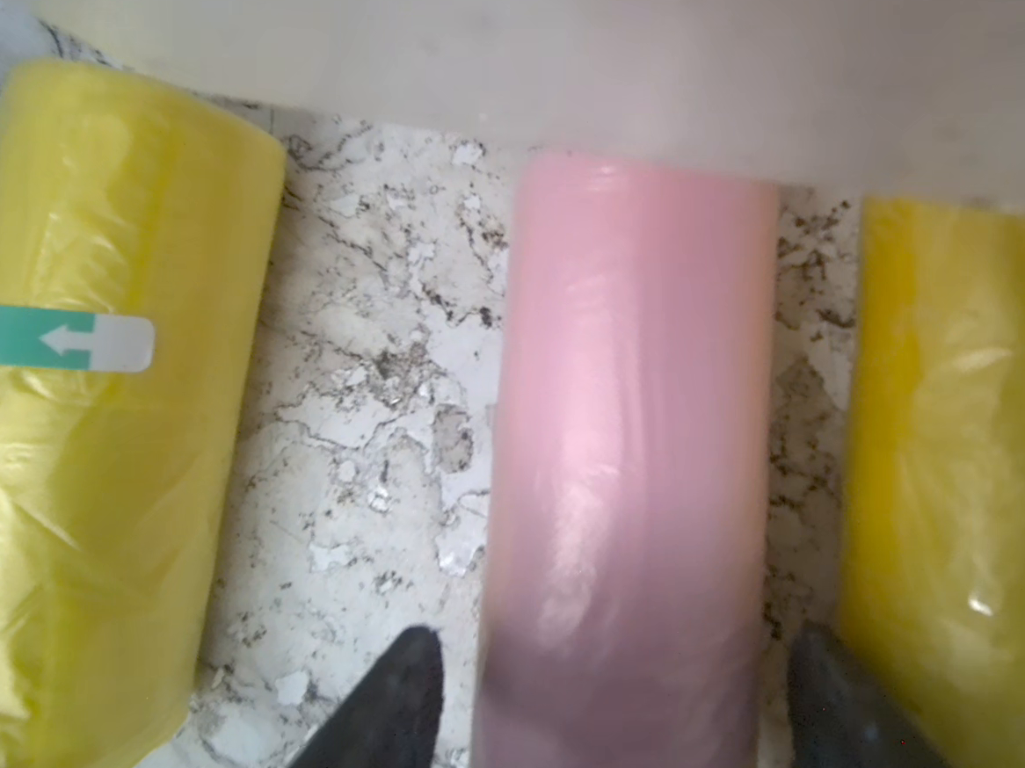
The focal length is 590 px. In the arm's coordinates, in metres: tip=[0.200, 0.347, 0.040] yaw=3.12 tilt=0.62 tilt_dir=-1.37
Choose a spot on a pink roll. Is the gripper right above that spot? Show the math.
Pink roll: at (632, 421)
Spot straight below the gripper: (602, 665)
Gap right in the image ≈ 0.006 m
Gap up in the image ≈ 0.037 m
Image right, in the arm's axes = (cos(yaw), sin(yaw)) = (cos(3.12), sin(3.12)) = (-1.000, 0.022)
Image up, in the arm's axes = (-sin(yaw), cos(yaw)) = (-0.022, -1.000)
Move = gap right × image right + gap up × image up = 0.006 × (-1.000, 0.022) + 0.037 × (-0.022, -1.000) = (-0.007, -0.037) m
New position = tip + move = (0.200, 0.347) + (-0.007, -0.037) = (0.193, 0.310) m
Distance to move = √((-0.007)² + (-0.037)²) = 0.038 m
Lined up (within 0.02 m)? 0.038 ≥ 0.02, so no
